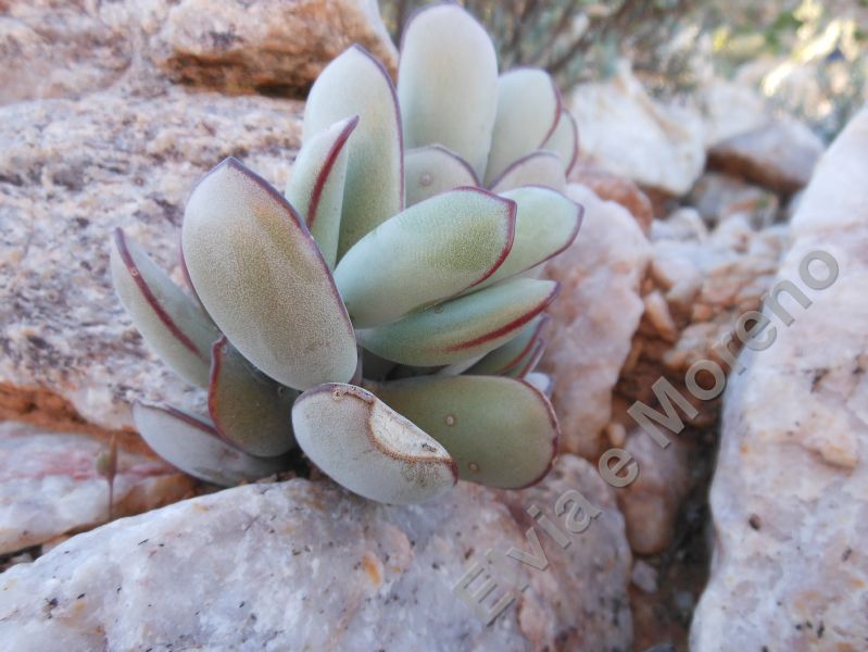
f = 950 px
Q1. Can you estimate how far the large white quartz rock at (593, 316) is from the fleshy leaf at (265, 278), in mm?
A1. ~165 millimetres

Q2. checking depth order, the spot at pixel (90, 485) or the fleshy leaf at (265, 278) nearer the camera?
A2. the fleshy leaf at (265, 278)

Q3. How far from the camera would you say the large white quartz rock at (593, 316) is, in mm?
A3. ~357 millimetres

Q4. Give the depth of the spot at pixel (502, 318) relative to the camera. In mm, please.
A4. ~256 millimetres

Q5. Depth to the spot at pixel (32, 449), please. In mm, please.
A5. ~297 millimetres

Q6. Need depth of the spot at pixel (474, 433) from the camera. In mm, please.
A6. ~266 millimetres

